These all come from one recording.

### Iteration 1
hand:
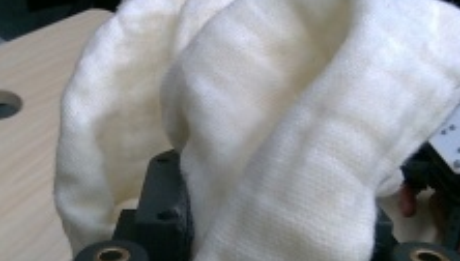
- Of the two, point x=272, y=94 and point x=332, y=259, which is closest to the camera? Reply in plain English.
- Point x=332, y=259.
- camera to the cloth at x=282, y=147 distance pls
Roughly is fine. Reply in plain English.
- About 7 centimeters from the camera.

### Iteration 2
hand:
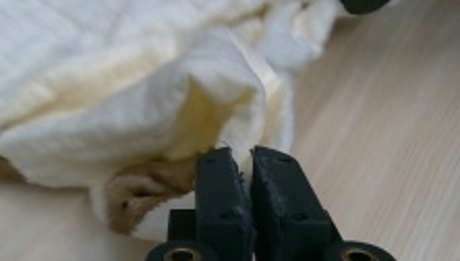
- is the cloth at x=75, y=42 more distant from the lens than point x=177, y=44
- Yes.
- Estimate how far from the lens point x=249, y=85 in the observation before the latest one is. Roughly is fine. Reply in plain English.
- Around 8 centimeters.
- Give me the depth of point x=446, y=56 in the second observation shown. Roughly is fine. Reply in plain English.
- I'd estimate 24 centimeters.
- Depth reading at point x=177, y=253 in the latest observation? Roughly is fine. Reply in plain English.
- Approximately 7 centimeters.
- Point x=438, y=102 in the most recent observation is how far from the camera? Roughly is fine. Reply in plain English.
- That's 22 centimeters.
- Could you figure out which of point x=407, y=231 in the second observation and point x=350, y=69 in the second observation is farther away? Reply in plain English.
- Point x=350, y=69 in the second observation is further away.
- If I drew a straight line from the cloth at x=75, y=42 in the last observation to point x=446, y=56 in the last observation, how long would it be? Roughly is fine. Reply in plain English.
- Approximately 19 centimeters.
